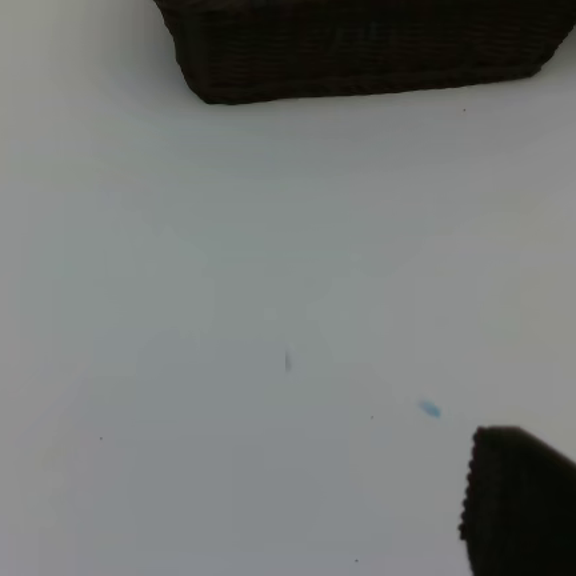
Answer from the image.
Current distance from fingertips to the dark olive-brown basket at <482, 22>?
Roughly 43.4 centimetres.
